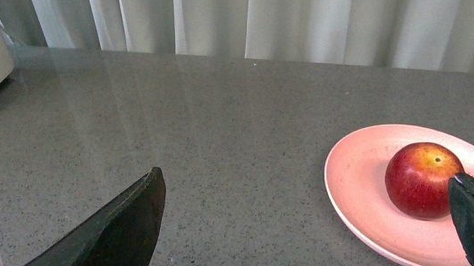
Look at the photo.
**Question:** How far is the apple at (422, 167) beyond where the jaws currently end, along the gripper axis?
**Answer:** Approx. 19.9 centimetres.

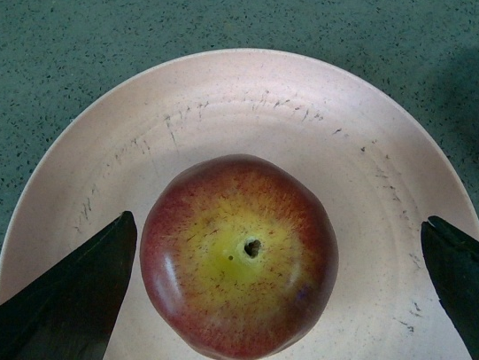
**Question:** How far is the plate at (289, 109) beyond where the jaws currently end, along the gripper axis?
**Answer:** Approx. 12.7 centimetres.

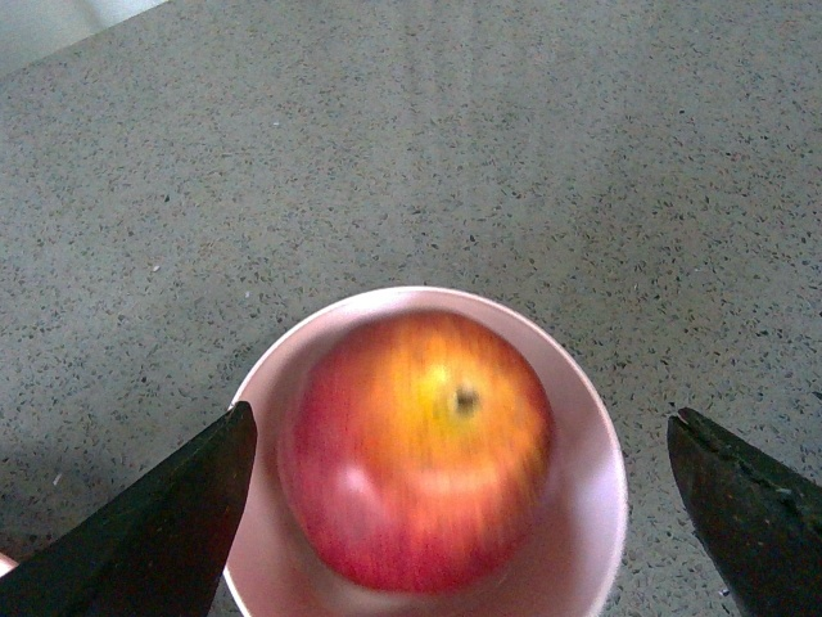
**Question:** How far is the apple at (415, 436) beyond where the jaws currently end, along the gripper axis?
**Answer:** Approx. 1.1 centimetres.

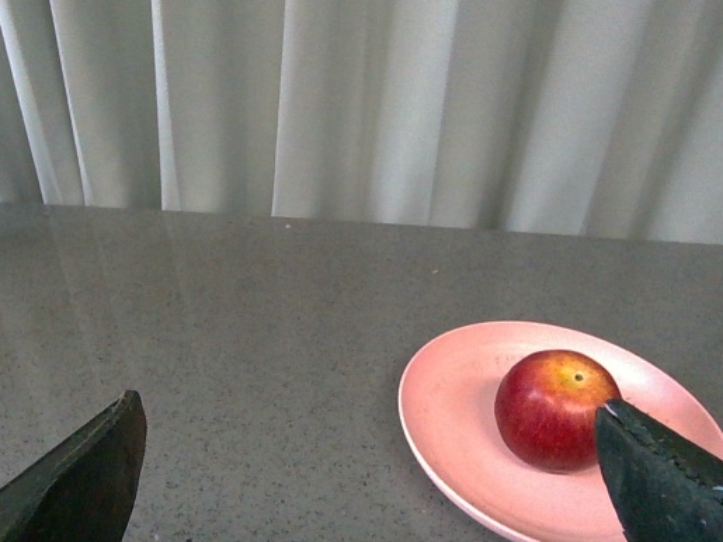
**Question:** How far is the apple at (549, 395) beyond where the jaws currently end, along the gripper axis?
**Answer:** Approx. 19.8 centimetres.

